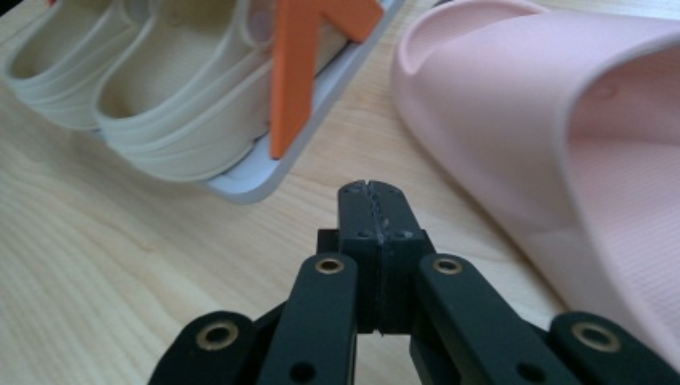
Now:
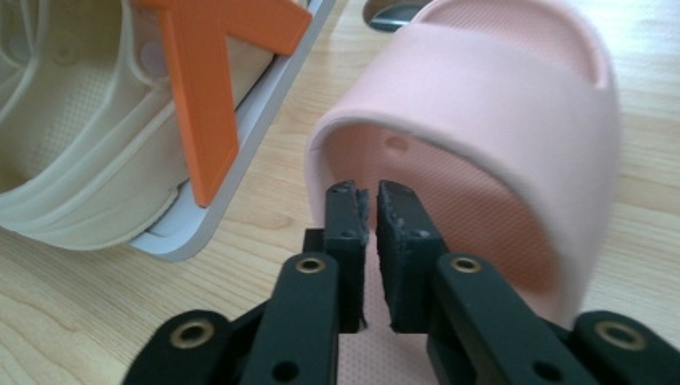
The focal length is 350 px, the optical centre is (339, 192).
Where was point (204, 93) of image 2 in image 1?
[296, 59]
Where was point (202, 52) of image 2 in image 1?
[301, 23]
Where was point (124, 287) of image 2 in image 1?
[195, 221]
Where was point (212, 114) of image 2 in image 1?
[298, 79]
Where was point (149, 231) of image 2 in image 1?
[225, 174]
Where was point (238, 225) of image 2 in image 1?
[301, 180]
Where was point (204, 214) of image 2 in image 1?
[275, 165]
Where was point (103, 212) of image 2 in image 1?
[196, 148]
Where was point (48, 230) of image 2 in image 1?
[151, 156]
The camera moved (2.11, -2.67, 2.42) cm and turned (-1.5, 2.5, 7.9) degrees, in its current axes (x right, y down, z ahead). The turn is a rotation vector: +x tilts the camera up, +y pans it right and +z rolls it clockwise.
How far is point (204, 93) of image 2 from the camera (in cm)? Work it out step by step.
Match in image 1: (296, 59)
Lens distortion: small
Without the rotation = (296, 59) rotated by (1.5, -2.5, -7.9) degrees = (261, 56)
Disparity in x = 261 − 204 = 57 px
Pixels from centre = 261 − 339 = -78 px
Depth = (focal length × move right − pixels from centre × move ahead) ÷ disparity = (350 × 2.11 − (-78) × 2.42) ÷ 57 = (738.5 − (-188.76)) ÷ 57 = 927.26 ÷ 57 = 16.3 cm
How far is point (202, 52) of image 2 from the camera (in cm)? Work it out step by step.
Match in image 1: (301, 23)
Lens distortion: small
Without the rotation = (301, 23) rotated by (1.5, -2.5, -7.9) degrees = (261, 18)
Disparity in x = 261 − 202 = 59 px
Pixels from centre = 261 − 339 = -78 px
Depth = (focal length × move right − pixels from centre × move ahead) ÷ disparity = (350 × 2.11 − (-78) × 2.42) ÷ 59 = (738.5 − (-188.76)) ÷ 59 = 927.26 ÷ 59 = 15.7 cm
